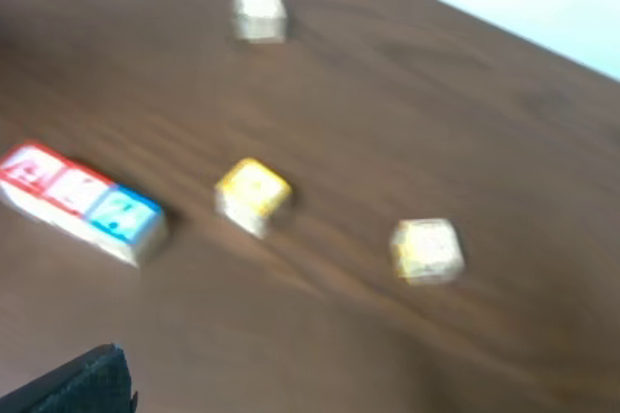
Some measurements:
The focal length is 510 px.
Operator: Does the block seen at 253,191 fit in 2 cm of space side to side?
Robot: no
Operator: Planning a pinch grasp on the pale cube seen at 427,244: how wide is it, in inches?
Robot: 2 in
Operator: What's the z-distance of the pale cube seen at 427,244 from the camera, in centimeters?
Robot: 33 cm
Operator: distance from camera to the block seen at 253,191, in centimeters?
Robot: 32 cm
